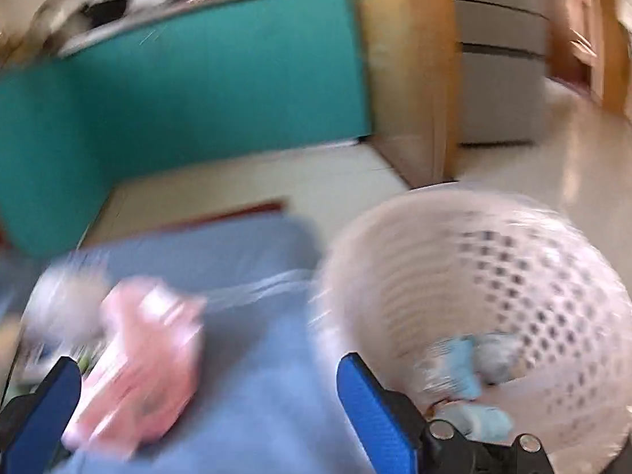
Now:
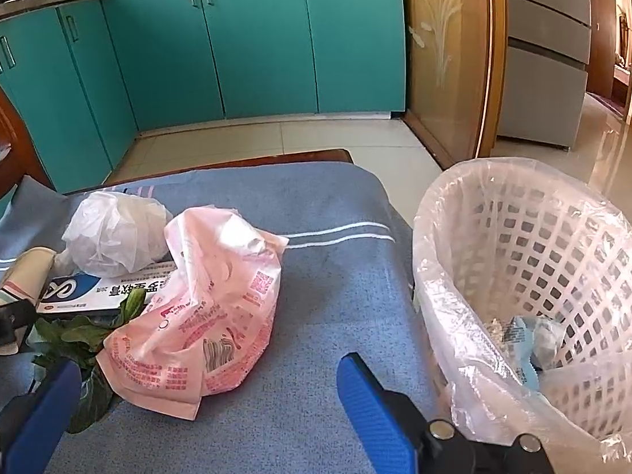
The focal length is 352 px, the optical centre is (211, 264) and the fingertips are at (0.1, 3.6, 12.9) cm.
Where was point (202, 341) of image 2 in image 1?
[132, 395]
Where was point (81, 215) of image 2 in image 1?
[36, 293]
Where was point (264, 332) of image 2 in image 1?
[187, 383]
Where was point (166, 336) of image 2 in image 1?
[102, 393]
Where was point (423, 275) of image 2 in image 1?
[317, 326]
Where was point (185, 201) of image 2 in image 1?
[134, 266]
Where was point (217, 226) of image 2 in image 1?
[143, 297]
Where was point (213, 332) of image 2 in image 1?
[141, 387]
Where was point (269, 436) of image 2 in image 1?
[198, 469]
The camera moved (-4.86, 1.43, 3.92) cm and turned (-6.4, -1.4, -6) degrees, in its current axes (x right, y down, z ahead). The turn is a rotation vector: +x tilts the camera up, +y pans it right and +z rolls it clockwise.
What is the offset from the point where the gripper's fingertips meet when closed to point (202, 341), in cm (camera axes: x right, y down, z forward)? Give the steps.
Match in image 1: (132, 395)
Lens distortion: too large to triangulate
Depth by eye ≈ 18.3 cm
Right of the camera = (x - centre x) * depth / focal length = (202 - 211) * 18.3 / 352 = -0.5 cm
Down from the camera = (y - centre y) * depth / focal length = (341 - 264) * 18.3 / 352 = 4.0 cm
From the fingertips = (right, down, depth) - fingertips = (-0.5, 4.0, 18.3) - (0.1, 3.6, 12.9) = (-0.6, 0.4, 5.4) cm
Would the fingertips close on that exact spot? no
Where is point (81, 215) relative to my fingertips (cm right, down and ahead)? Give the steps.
Match in image 1: (36, 293)
Lens distortion: too large to triangulate
Depth by eye ≈ 23.6 cm
Right of the camera ≈ -9.2 cm
Down from the camera ≈ -3.5 cm
From the fingertips = (right, down, depth) - fingertips = (-9.2, -3.5, 23.6) - (0.1, 3.6, 12.9) = (-9.3, -7.1, 10.7) cm
Would the fingertips close on that exact spot? no
